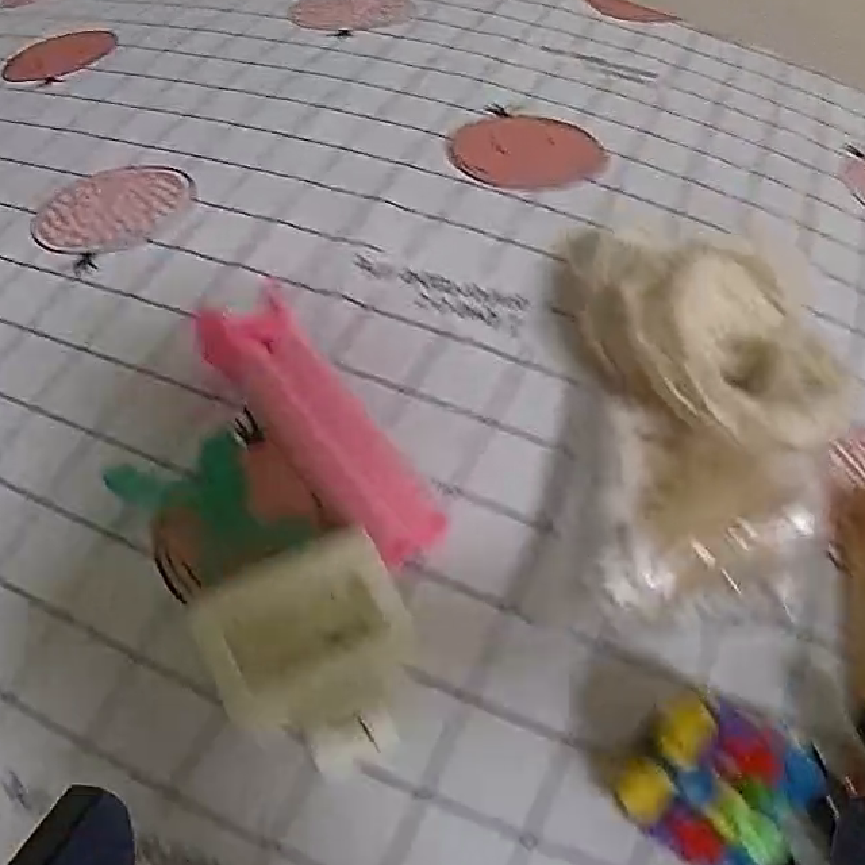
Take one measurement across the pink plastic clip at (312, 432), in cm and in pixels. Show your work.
Real size ≈ 2.7 cm
Endpoints: (285, 454), (360, 396)
Size in pixels = sqrt((360 - 285)^2 + (454 - 396)^2) = 95 px
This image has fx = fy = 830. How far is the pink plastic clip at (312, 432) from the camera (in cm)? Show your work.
Depth = focal length * real size / size in pixels = 830 * 2.7 / 95 = 23.6 cm
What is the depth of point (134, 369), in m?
0.263
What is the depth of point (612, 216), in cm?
32.2
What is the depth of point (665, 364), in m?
0.220
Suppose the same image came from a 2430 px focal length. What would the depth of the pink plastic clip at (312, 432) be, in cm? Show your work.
Depth = focal length * real size / size in pixels = 2430 * 2.7 / 95 = 69.1 cm
